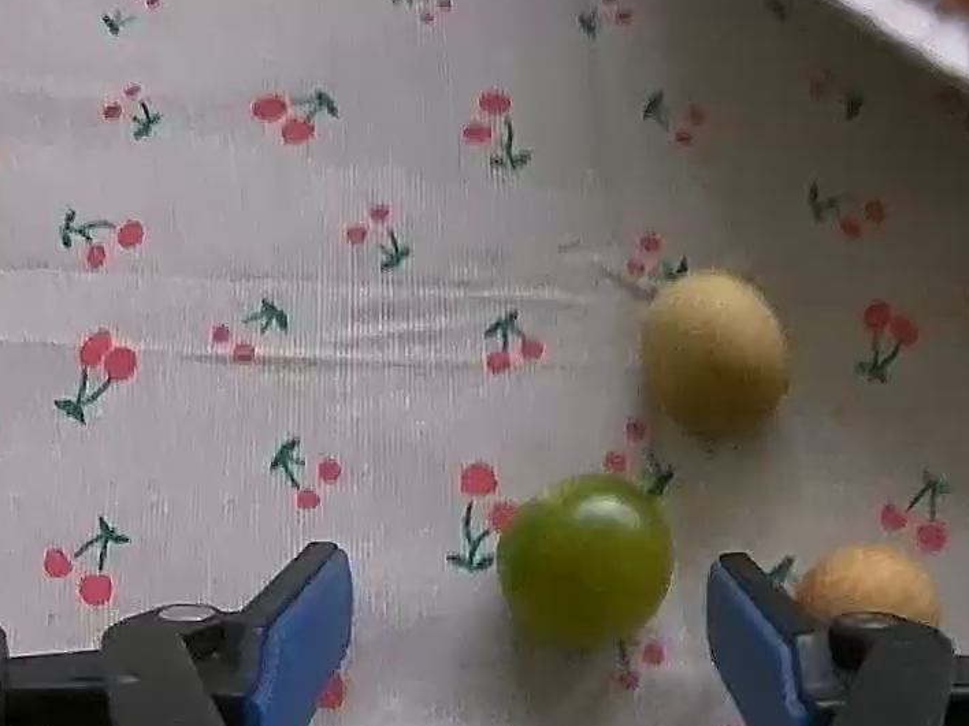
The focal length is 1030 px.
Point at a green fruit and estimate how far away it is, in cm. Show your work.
Location: (586, 561)
Edge pixels: (498, 582), (672, 547)
Size in pixels = sqrt((672 - 498)**2 + (582 - 547)**2) = 177 px
True size ~ 2.8 cm
Depth = focal length * true size / size in pixels = 1030 * 2.8 / 177 = 16.3 cm
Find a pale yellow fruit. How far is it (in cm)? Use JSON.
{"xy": [712, 356], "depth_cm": 17.0}
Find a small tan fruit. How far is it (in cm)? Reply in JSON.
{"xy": [869, 585], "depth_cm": 15.4}
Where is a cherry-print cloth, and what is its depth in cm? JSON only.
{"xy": [230, 168], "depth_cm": 19.7}
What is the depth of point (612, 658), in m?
0.167
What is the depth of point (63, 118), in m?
0.198
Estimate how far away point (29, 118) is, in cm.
19.8
